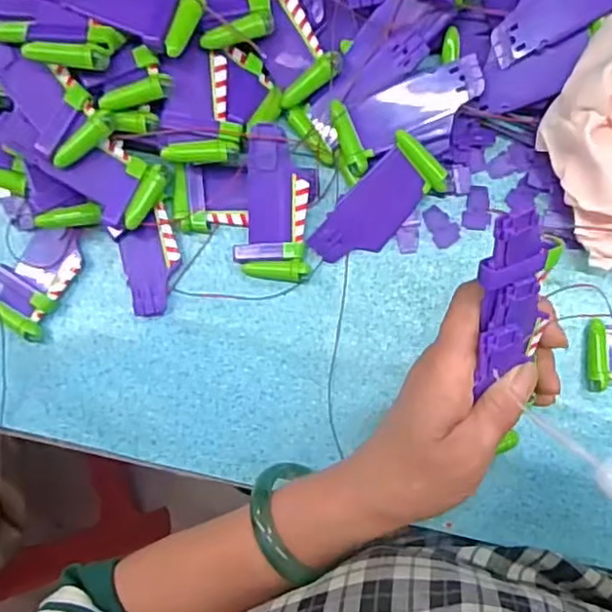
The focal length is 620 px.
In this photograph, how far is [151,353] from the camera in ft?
1.38

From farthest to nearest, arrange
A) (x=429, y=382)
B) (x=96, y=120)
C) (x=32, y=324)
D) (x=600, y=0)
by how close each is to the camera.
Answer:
(x=32, y=324) → (x=96, y=120) → (x=600, y=0) → (x=429, y=382)

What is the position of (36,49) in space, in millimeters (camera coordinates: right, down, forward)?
(-143, -136, 378)

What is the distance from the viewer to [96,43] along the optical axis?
374mm

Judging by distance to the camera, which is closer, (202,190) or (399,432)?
(399,432)

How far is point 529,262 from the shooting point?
10.37 inches

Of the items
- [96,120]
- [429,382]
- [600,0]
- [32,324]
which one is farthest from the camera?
[32,324]

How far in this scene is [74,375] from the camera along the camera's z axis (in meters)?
0.43

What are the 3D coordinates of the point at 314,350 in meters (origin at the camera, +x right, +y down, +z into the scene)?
(0.006, 0.030, 0.402)

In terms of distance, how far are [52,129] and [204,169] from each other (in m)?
0.09

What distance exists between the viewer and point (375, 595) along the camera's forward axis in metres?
0.27

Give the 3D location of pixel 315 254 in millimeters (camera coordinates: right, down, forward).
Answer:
(7, -31, 404)

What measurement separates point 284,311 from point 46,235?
16.1 centimetres

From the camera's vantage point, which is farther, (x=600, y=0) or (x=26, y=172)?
(x=26, y=172)

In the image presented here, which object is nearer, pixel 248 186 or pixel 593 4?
pixel 593 4

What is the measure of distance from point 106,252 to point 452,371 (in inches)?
10.13

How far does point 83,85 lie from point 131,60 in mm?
30

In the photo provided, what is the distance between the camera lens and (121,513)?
3.682 feet

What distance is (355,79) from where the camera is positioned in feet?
1.28

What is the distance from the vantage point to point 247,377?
41.1cm

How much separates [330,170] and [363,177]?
23 millimetres

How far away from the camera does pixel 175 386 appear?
16.48 inches
